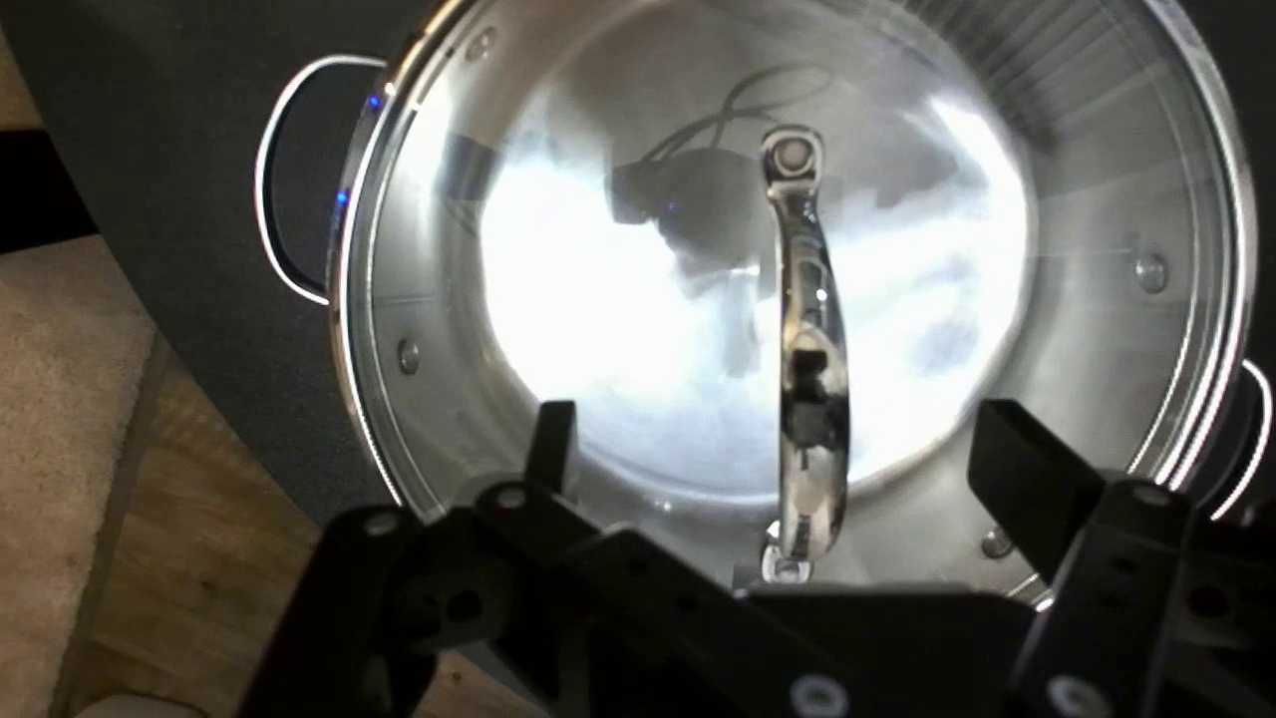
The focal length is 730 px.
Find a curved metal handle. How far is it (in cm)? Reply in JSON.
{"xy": [812, 337], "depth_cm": 14.2}
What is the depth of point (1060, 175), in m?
0.272
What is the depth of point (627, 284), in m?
0.312
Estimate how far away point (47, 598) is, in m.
1.410
